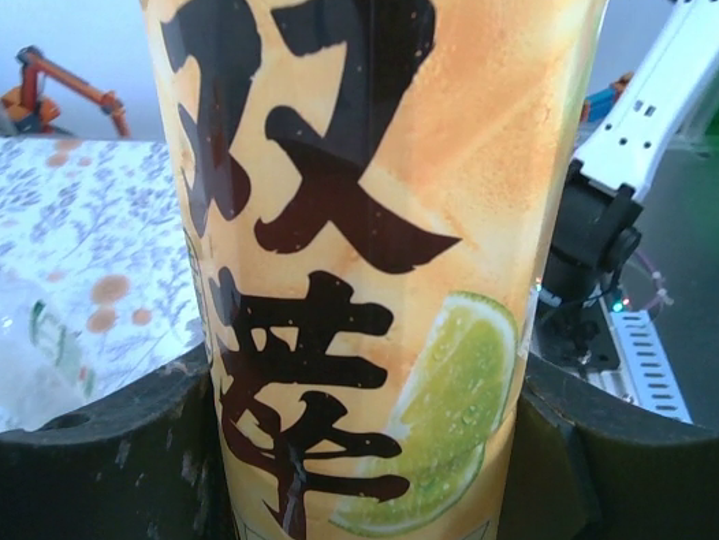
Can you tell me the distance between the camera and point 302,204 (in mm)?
59

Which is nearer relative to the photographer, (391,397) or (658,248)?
(391,397)

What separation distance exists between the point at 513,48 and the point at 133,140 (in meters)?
0.861

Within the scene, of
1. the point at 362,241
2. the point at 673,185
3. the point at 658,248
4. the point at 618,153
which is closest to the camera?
the point at 362,241

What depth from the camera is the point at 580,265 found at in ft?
1.587

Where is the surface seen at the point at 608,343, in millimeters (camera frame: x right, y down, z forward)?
(241, 71, 517)

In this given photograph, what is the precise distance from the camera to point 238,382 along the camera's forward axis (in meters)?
0.079

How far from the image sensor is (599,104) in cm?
74.5

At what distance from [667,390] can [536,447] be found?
489 mm

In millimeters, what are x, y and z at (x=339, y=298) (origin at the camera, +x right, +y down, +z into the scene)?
(-2, 3, 65)

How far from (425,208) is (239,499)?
0.067 m

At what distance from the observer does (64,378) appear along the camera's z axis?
0.426m

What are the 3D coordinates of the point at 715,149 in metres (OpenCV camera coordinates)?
(0.492, -0.166, 0.727)

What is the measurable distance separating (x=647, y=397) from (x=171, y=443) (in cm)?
50.6

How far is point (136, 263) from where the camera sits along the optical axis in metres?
0.585

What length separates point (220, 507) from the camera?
105 mm

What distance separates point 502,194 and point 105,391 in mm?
500

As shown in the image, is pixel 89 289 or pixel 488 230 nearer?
pixel 488 230

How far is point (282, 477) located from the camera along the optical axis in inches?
3.29

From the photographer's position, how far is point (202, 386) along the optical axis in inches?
3.81

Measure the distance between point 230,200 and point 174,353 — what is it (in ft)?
1.586

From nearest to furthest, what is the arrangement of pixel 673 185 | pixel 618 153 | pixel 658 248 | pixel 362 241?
pixel 362 241 < pixel 618 153 < pixel 658 248 < pixel 673 185

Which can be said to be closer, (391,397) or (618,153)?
(391,397)
